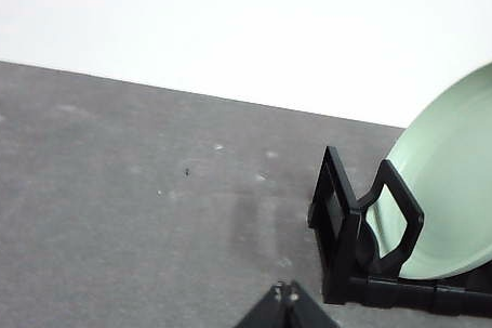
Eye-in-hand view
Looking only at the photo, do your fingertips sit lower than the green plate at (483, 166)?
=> yes
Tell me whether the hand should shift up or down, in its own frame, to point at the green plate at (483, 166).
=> down
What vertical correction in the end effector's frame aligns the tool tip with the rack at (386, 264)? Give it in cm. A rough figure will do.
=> down 10 centimetres
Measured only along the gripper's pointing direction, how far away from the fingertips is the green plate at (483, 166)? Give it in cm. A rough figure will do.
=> 26 centimetres
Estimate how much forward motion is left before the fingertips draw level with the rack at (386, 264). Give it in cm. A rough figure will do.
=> 21 centimetres
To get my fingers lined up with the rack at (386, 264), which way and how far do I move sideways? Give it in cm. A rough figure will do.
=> right 8 centimetres
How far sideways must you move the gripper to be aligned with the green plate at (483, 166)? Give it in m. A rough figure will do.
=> right 0.16 metres
